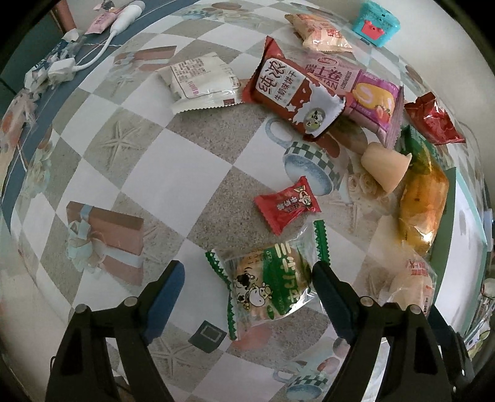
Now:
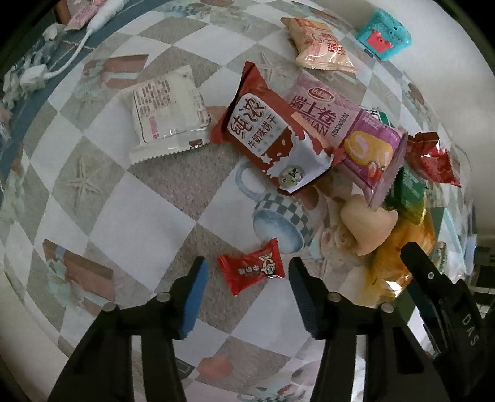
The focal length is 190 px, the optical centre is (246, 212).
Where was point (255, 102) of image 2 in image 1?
[277, 63]
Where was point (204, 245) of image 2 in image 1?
[240, 186]
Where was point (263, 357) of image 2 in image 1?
[303, 317]
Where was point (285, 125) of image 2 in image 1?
[303, 77]
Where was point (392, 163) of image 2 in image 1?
[396, 110]
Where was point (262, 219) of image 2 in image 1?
[292, 163]
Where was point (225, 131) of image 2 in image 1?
[254, 91]
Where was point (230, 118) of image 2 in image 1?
[258, 78]
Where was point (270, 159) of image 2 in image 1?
[294, 107]
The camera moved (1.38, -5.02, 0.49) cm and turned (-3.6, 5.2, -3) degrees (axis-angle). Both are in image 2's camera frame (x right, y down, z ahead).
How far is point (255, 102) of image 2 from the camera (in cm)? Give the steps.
Match in image 1: (277, 63)
Lens distortion: too large to triangulate
Depth ≈ 9.4 cm
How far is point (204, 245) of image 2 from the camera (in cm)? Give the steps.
Match in image 1: (240, 186)
Lens distortion: small
Without the rotation = (240, 186) rotated by (3.6, -5.2, 3) degrees = (224, 173)
Disparity in y = 173 - 245 = -72 px
Pixels from centre = 173 - 212 = -39 px
Depth = (focal length × move down - pixels from centre × move ahead) / disparity = (190 × (-5.02) - (-39) × 0.49) / (-72) = (-953.8 - (-19.11)) / (-72) = -934.69 / (-72) = 13.0 cm
